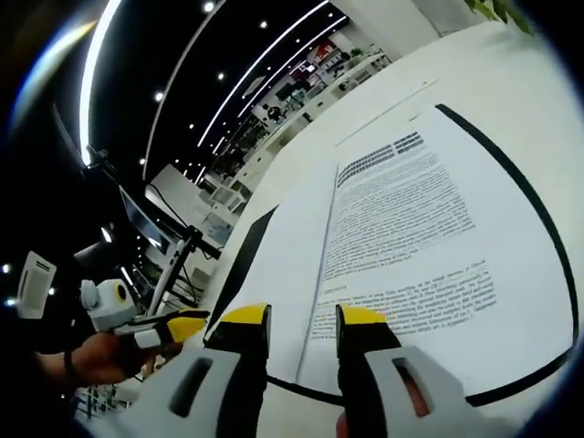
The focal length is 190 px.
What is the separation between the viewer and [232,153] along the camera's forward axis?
15.475 feet

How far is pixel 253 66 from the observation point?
3597 mm

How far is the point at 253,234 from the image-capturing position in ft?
1.451

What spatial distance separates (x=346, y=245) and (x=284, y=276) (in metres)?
0.090

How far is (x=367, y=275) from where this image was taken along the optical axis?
0.136 meters

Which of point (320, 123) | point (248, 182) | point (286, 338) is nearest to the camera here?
point (286, 338)

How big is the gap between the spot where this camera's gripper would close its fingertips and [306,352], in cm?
4.1

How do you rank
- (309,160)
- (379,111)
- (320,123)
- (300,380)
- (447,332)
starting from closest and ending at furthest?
1. (447,332)
2. (300,380)
3. (379,111)
4. (309,160)
5. (320,123)

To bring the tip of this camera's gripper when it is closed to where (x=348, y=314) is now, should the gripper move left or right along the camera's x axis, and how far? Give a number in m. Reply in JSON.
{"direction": "right", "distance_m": 0.022}

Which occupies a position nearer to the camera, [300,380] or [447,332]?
[447,332]

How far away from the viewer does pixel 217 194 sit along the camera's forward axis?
3172 mm

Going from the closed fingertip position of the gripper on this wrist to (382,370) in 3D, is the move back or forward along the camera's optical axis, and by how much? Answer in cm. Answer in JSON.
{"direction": "back", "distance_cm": 7.6}

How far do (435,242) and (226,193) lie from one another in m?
3.341

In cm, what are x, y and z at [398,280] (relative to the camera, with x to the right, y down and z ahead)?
(6.6, 3.8, 11.2)

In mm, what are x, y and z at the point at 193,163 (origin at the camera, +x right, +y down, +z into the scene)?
(-2958, -1676, 4662)

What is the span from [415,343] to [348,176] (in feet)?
0.711

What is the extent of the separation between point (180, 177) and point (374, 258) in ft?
16.626

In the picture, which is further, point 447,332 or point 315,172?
point 315,172

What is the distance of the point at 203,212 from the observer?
3984 mm

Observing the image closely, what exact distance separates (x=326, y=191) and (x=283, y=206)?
134mm

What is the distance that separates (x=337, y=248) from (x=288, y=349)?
0.105m

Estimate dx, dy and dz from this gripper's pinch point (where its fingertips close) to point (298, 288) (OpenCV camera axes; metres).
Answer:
(-0.004, 0.005, 0.064)

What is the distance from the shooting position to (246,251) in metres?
0.402

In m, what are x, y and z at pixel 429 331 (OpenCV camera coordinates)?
(0.071, 0.059, 0.075)

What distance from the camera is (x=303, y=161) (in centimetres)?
51.6

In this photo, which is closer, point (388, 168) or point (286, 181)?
point (388, 168)

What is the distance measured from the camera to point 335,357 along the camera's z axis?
0.108 m
